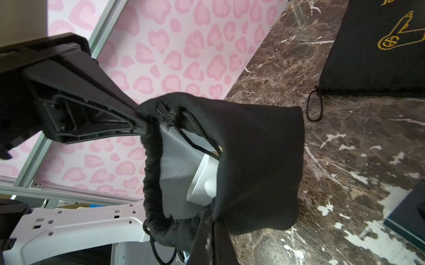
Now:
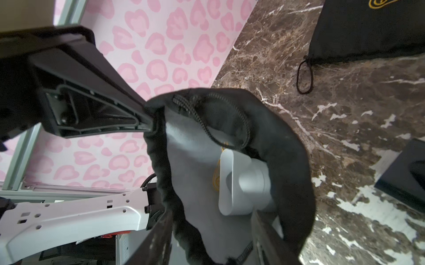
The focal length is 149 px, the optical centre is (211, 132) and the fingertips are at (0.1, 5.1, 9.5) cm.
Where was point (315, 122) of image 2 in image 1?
[323, 150]
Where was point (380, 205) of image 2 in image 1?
[389, 243]
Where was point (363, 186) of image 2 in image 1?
[371, 220]
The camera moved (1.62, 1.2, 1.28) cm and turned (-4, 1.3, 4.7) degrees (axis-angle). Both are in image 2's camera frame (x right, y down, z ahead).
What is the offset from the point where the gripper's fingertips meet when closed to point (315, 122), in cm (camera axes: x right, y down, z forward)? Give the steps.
Same point in image 1: (323, 150)
Lens distortion: small
With the camera's turn undone = (323, 150) rotated by (4, -1.3, -4.7) degrees = (318, 130)
Shift in y = 130 − 122 = 8 px, too small to triangulate
Depth ≈ 27.0 cm
Right of the camera = (x − centre x) × depth ÷ focal length = (315 − 211) × 27.0 ÷ 149 = 18.8 cm
Down from the camera = (y − centre y) × depth ÷ focal length = (122 − 132) × 27.0 ÷ 149 = -1.8 cm
Offset = (right, down, depth) − fingertips = (18.8, -1.8, 27.0) − (0.1, 5.1, 9.5) = (18.7, -6.9, 17.5) cm
Between the fingers? no
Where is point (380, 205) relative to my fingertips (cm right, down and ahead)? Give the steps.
Same point in image 1: (389, 243)
Lens distortion: small
With the camera's turn undone = (389, 243) rotated by (4, -1.3, -4.7) degrees = (381, 212)
Shift in y = 212 − 205 = 7 px, too small to triangulate
Depth ≈ 19.0 cm
Right of the camera ≈ 21.7 cm
Down from the camera ≈ 8.7 cm
Offset = (right, down, depth) − fingertips = (21.7, 8.7, 19.0) − (0.1, 5.1, 9.5) = (21.6, 3.6, 9.5) cm
Between the fingers? no
